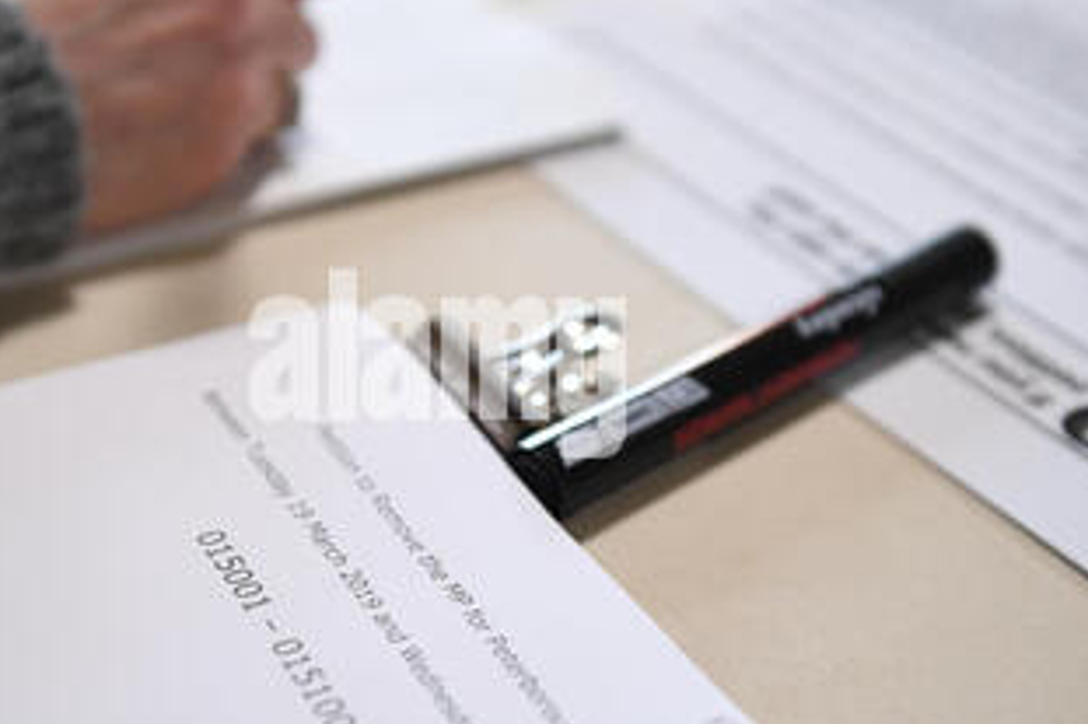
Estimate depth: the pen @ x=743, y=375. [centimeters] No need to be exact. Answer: 49 cm
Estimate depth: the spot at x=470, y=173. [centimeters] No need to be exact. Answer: 57 cm
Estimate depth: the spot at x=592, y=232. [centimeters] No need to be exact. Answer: 55 cm
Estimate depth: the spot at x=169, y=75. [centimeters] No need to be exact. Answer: 55 cm
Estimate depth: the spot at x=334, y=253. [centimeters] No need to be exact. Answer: 54 cm
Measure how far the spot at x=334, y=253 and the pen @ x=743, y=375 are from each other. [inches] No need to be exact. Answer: 4 in
